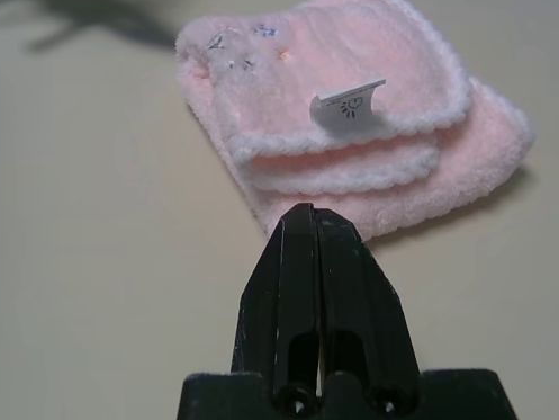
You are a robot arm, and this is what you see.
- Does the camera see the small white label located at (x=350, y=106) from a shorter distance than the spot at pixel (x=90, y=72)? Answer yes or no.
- yes
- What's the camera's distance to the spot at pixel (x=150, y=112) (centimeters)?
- 23.8 cm
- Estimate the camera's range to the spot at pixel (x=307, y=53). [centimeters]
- 20.8 cm
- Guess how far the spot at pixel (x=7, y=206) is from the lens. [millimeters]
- 189 mm
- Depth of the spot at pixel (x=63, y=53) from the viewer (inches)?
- 10.7 in
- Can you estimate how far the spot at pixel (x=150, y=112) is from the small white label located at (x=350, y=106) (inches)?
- 4.8 in
